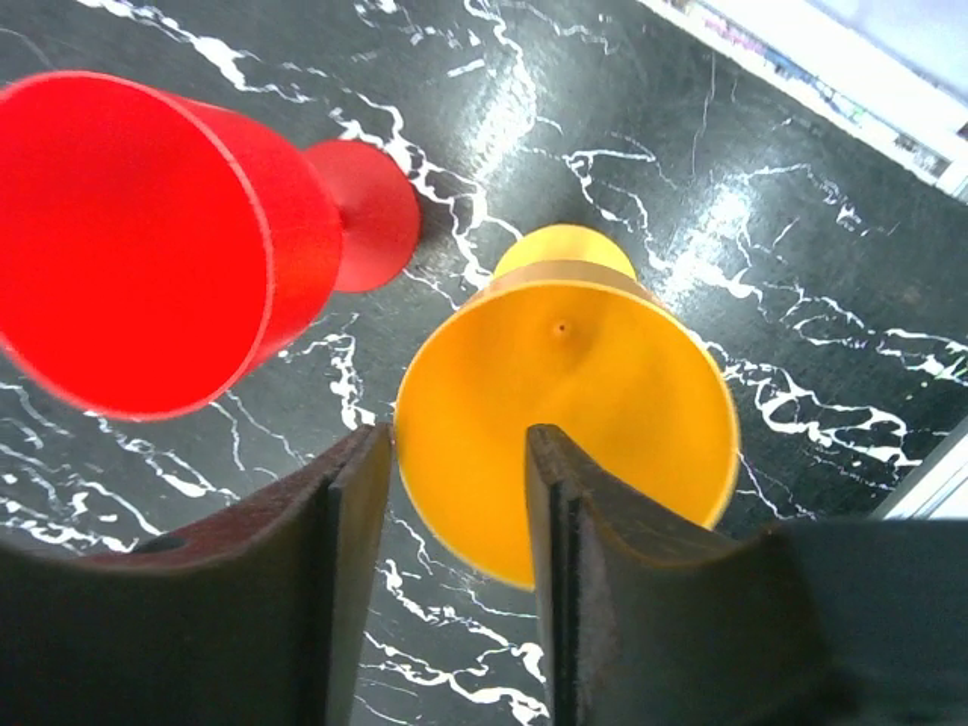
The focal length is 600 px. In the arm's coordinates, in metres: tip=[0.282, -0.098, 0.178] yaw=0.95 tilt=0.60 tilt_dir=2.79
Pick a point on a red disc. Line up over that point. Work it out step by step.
Red disc: at (365, 180)
Where the gripper would land: (483, 374)
Gap right in the image ≈ -0.074 m
Gap up in the image ≈ 0.062 m
Image right, in the arm's axes = (cos(yaw), sin(yaw)) = (cos(0.95), sin(0.95)) = (0.582, 0.813)
Image up, in the arm's axes = (-sin(yaw), cos(yaw)) = (-0.813, 0.582)
Move = gap right * image right + gap up * image up = -0.074 * (0.582, 0.813) + 0.062 * (-0.813, 0.582) = (-0.093, -0.024) m
Target = tip + move = (0.282, -0.098) + (-0.093, -0.024) = (0.189, -0.122) m
Length of the move = sqrt((-0.093)^2 + (-0.024)^2) = 0.096 m
Already lined up (within 0.02 m)? 0.096 >= 0.02, so no
